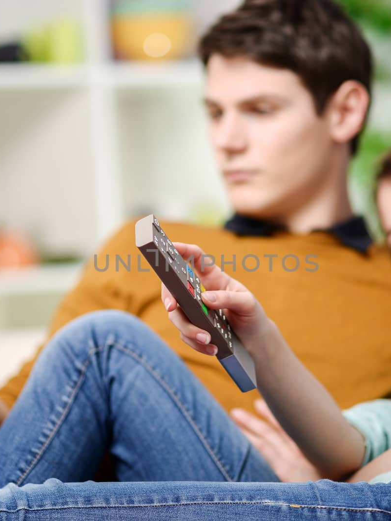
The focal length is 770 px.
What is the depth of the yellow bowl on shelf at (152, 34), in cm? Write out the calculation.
Edges: (111, 38), (193, 35)
True span ≈ 26.9 cm
Span in pixels = √((193 − 111)² + (38 − 35)²) = 82 px
Distance from the camera = focal length × true span ÷ span in pixels = 770 × 26.9 ÷ 82 = 252.6 cm
